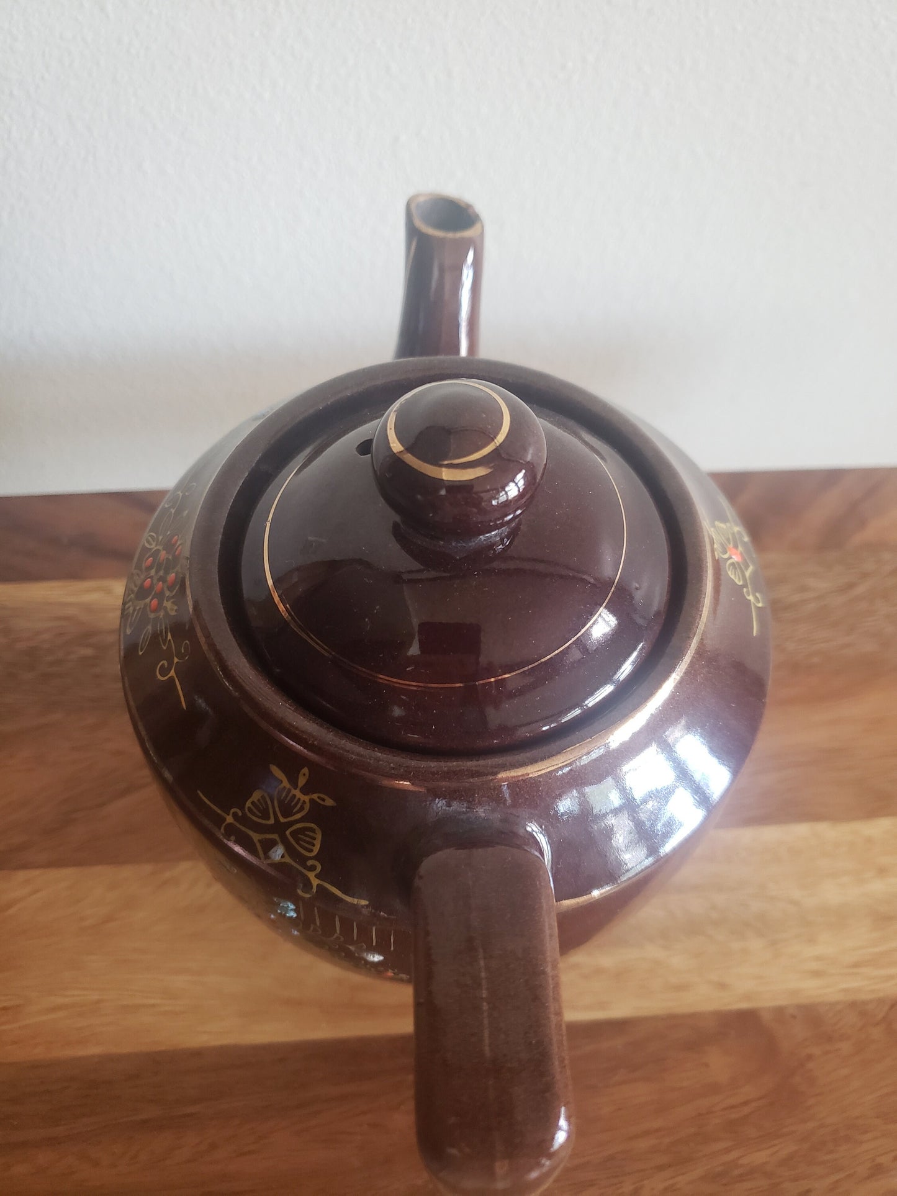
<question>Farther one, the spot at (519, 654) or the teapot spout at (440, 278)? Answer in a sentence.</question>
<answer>The teapot spout at (440, 278) is farther.</answer>
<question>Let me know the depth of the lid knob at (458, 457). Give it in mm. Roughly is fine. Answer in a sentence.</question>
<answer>It's roughly 211 millimeters from the lens.</answer>
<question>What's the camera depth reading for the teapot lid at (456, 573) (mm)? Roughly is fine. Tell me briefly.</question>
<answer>225 millimeters, roughly.</answer>
